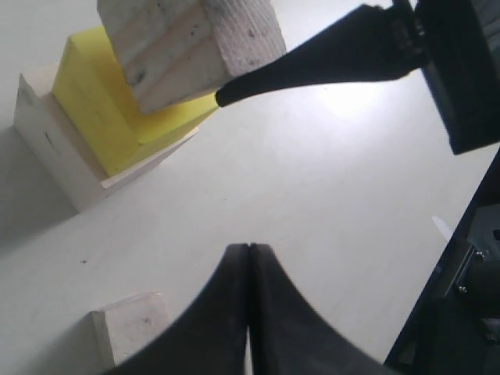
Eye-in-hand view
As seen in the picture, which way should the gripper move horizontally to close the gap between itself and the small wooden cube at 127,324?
Left
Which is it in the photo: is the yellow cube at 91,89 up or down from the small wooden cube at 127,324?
Up
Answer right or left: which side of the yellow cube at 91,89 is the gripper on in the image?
Right
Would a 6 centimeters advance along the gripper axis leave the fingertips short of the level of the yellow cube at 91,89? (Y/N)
Y
